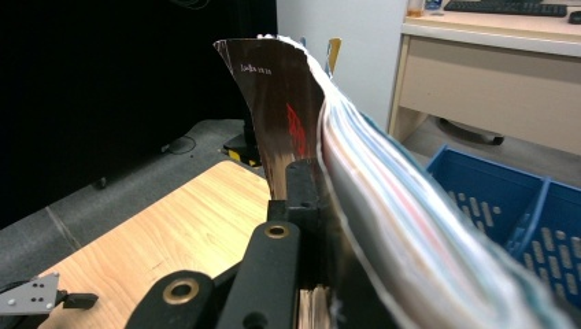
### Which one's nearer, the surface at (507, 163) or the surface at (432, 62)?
The surface at (432, 62)

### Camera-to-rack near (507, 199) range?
Approximately 0.28 metres

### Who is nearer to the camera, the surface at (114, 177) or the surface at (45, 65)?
The surface at (45, 65)

